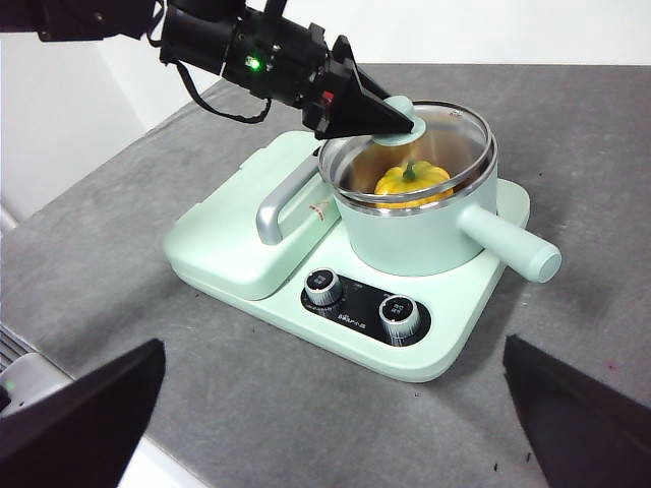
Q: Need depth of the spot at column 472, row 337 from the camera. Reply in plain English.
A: It's roughly 43.5 cm from the lens.
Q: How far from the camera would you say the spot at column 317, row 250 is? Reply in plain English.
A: Maybe 49.6 cm.
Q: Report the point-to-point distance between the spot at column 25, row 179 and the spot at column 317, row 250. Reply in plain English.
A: Approximately 127.4 cm.
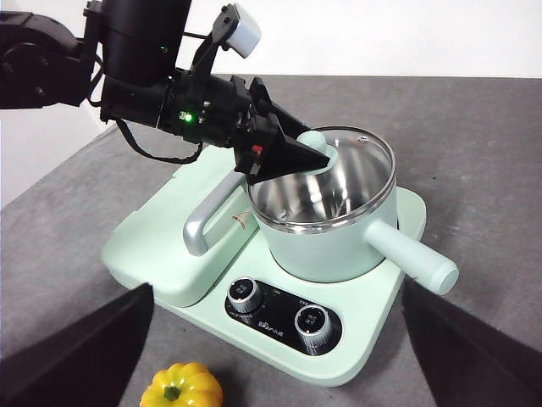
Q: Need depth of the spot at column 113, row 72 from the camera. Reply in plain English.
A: It's roughly 29.7 cm from the lens.
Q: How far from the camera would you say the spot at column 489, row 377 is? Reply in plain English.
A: Maybe 7.9 cm.
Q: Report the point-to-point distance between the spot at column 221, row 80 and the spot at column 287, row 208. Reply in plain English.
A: Approximately 16.8 cm.
